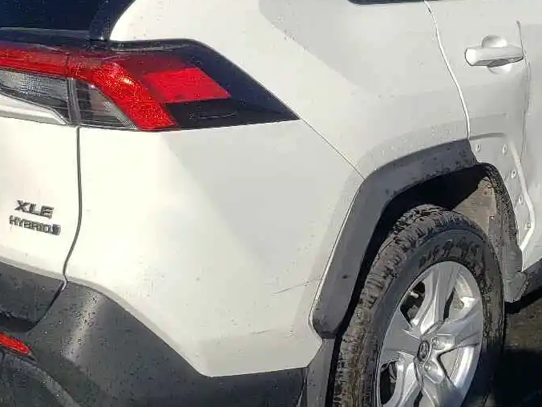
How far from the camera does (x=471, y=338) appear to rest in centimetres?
316

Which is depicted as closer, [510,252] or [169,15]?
[169,15]

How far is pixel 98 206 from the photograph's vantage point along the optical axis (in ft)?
7.30

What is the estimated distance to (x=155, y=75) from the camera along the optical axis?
2.19 metres

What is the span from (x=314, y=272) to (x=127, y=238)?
1.63ft

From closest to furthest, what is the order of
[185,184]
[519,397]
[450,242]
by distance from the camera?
[185,184], [450,242], [519,397]

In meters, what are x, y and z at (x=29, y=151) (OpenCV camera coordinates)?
(-0.52, -0.11, 2.28)

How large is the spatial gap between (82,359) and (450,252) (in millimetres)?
1125

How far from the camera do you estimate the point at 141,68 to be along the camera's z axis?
2176 millimetres

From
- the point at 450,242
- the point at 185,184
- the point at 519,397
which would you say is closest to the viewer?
the point at 185,184

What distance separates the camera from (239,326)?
94.5 inches

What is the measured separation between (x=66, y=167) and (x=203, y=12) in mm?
446

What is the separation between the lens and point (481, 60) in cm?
290

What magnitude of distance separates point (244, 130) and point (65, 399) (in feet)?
2.30

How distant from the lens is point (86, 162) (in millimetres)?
2212

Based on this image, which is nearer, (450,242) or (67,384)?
(67,384)

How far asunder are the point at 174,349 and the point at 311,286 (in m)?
0.37

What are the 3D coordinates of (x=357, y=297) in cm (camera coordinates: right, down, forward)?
(22, 24, 270)

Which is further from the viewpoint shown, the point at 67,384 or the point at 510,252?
the point at 510,252

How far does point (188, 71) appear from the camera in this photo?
2240 mm

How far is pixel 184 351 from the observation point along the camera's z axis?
2.35 meters

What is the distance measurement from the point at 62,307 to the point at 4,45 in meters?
0.58

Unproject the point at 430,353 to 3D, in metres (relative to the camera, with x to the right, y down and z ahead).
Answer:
(0.46, 0.43, 3.03)
